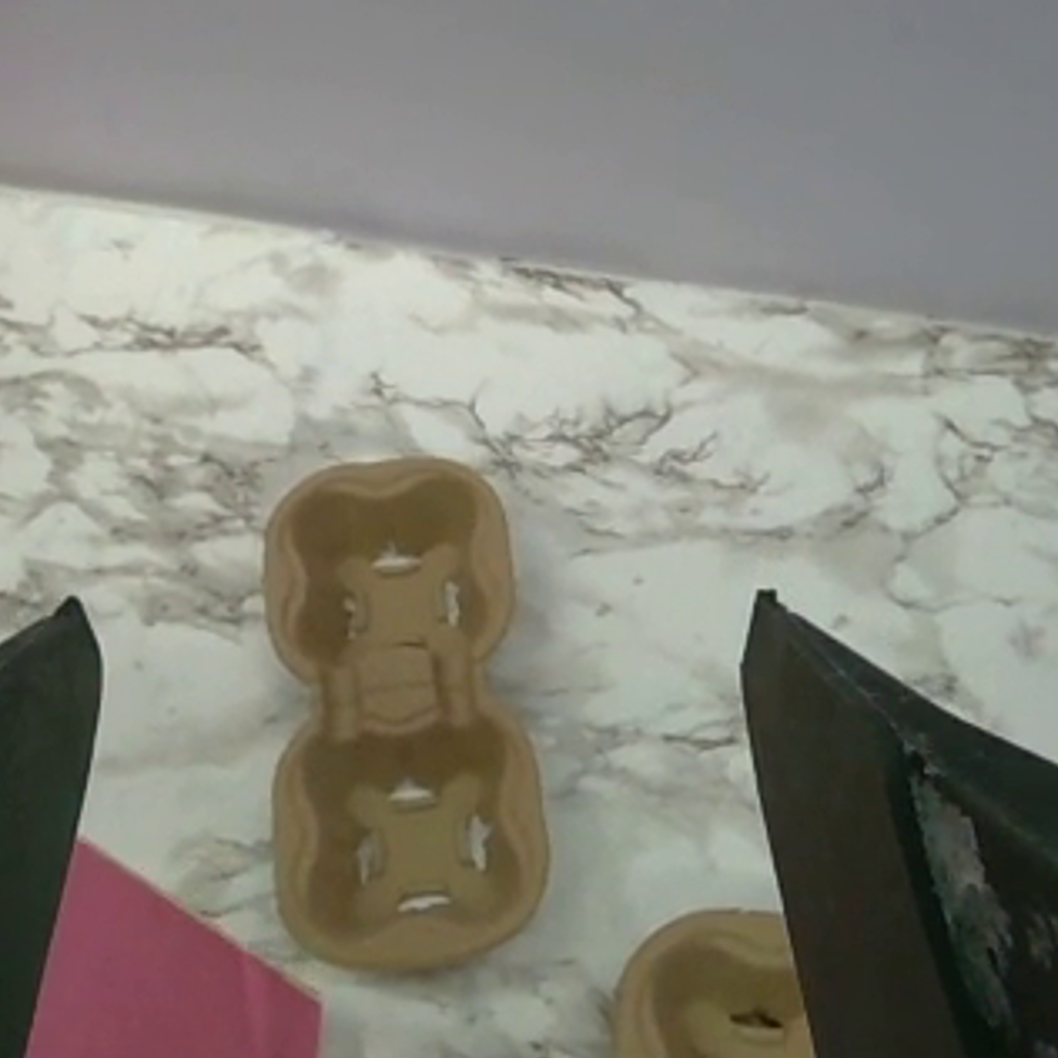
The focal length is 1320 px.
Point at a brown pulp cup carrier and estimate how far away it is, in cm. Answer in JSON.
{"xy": [413, 852], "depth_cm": 54.0}
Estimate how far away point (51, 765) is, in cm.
13.3
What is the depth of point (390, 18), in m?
0.572
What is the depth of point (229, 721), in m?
0.577
